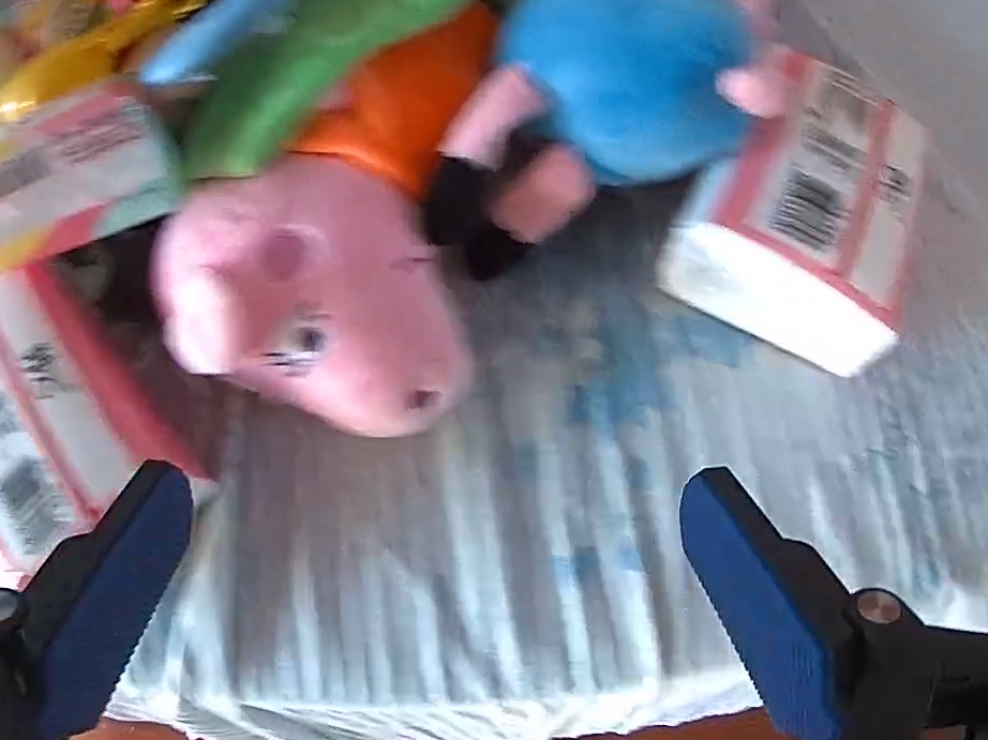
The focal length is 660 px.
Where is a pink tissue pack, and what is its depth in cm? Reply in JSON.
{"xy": [34, 421], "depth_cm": 19.5}
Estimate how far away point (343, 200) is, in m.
0.217
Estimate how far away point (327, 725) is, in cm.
21.2
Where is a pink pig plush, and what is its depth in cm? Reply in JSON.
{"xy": [297, 281], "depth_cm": 20.7}
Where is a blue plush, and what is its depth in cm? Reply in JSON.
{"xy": [624, 34], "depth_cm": 19.4}
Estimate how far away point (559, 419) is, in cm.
23.7
